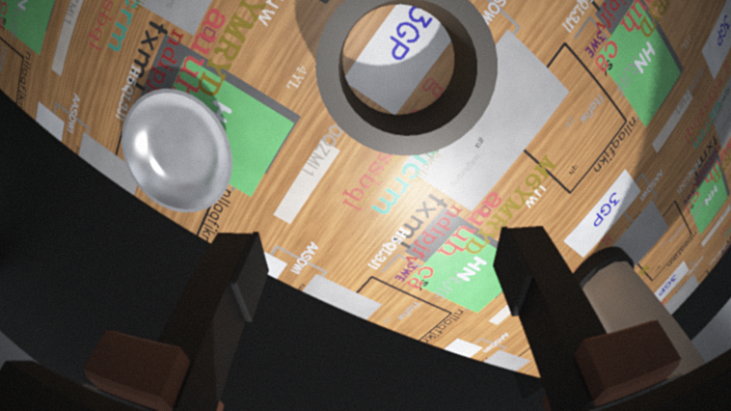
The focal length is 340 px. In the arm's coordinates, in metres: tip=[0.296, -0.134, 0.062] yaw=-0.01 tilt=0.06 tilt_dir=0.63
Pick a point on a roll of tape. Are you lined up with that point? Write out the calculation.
Roll of tape: at (455, 97)
Where the gripper would land: (369, 141)
Gap right in the image ~ 0.055 m
Gap up in the image ~ 0.020 m
Image right, in the arm's axes = (cos(yaw), sin(yaw)) = (cos(-0.01), sin(-0.01)) = (1.000, -0.010)
Image up, in the arm's axes = (-sin(yaw), cos(yaw)) = (0.010, 1.000)
Move = gap right * image right + gap up * image up = 0.055 * (1.000, -0.010) + 0.020 * (0.010, 1.000) = (0.055, 0.019) m
Goal = tip + move = (0.296, -0.134) + (0.055, 0.019) = (0.351, -0.115) m
Length of the move = sqrt(0.055**2 + 0.019**2) = 0.058 m
Lined up (within 0.02 m)? 0.058 >= 0.02, so no
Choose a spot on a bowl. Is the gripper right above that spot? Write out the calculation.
Bowl: at (176, 150)
Where the gripper would land: (369, 141)
Gap right in the image ~ -0.148 m
Gap up in the image ~ -0.012 m
Image right, in the arm's axes = (cos(yaw), sin(yaw)) = (cos(-0.01), sin(-0.01)) = (1.000, -0.010)
Image up, in the arm's axes = (-sin(yaw), cos(yaw)) = (0.010, 1.000)
Move = gap right * image right + gap up * image up = -0.148 * (1.000, -0.010) + (-0.012) * (0.010, 1.000) = (-0.148, -0.011) m
Goal = tip + move = (0.296, -0.134) + (-0.148, -0.011) = (0.148, -0.145) m
Length of the move = sqrt((-0.148)**2 + (-0.011)**2) = 0.148 m
Lined up (within 0.02 m)? 0.148 >= 0.02, so no
